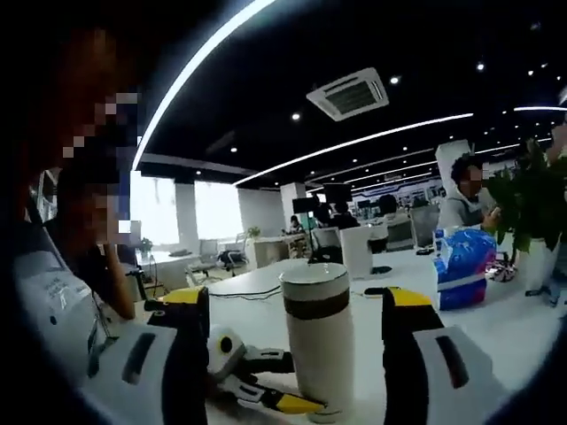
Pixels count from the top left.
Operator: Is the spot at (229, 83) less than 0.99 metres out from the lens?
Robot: No
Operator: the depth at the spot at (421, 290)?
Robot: 0.42 metres
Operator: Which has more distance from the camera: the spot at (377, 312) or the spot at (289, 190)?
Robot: The spot at (289, 190)
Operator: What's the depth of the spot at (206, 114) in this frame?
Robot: 2.69 metres
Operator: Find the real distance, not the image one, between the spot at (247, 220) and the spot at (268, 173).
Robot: 1.66 metres
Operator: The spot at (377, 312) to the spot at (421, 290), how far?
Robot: 0.17 metres
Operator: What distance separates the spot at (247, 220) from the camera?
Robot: 5.91 metres
